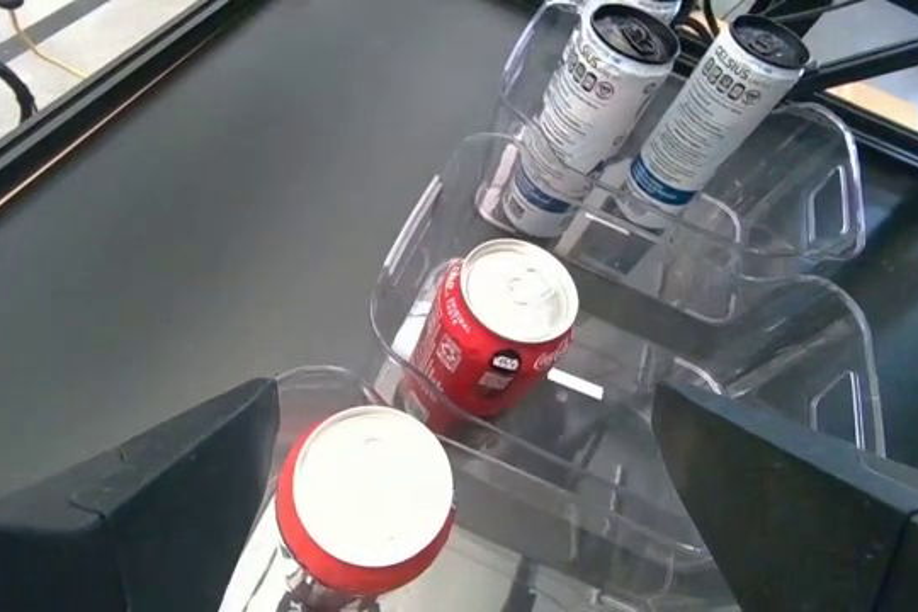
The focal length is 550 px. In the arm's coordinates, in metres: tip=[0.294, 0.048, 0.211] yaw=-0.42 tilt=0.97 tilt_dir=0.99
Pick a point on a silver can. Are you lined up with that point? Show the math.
Silver can: at (748, 70)
Spot straight below the gripper: (396, 520)
Gap right in the image ≈ 0.217 m
Gap up in the image ≈ 0.279 m
Image right, in the arm's axes = (cos(yaw), sin(yaw)) = (cos(-0.42), sin(-0.42)) = (0.913, -0.408)
Image up, in the arm's axes = (-sin(yaw), cos(yaw)) = (0.408, 0.913)
Move = gap right × image right + gap up × image up = 0.217 × (0.913, -0.408) + 0.279 × (0.408, 0.913) = (0.312, 0.166) m
New position = tip + move = (0.294, 0.048) + (0.312, 0.166) = (0.606, 0.214) m
Distance to move = √(0.312² + 0.166²) = 0.353 m
Lined up (within 0.02 m)? 0.353 ≥ 0.02, so no
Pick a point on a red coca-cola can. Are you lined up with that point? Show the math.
Red coca-cola can: at (504, 313)
Spot straight below the gripper: (396, 520)
Gap right in the image ≈ 0.045 m
Gap up in the image ≈ 0.087 m
Image right, in the arm's axes = (cos(yaw), sin(yaw)) = (cos(-0.42), sin(-0.42)) = (0.913, -0.408)
Image up, in the arm's axes = (-sin(yaw), cos(yaw)) = (0.408, 0.913)
Move = gap right × image right + gap up × image up = 0.045 × (0.913, -0.408) + 0.087 × (0.408, 0.913) = (0.077, 0.061) m
New position = tip + move = (0.294, 0.048) + (0.077, 0.061) = (0.371, 0.109) m
Distance to move = √(0.077² + 0.061²) = 0.098 m
Lined up (within 0.02 m)? 0.098 ≥ 0.02, so no
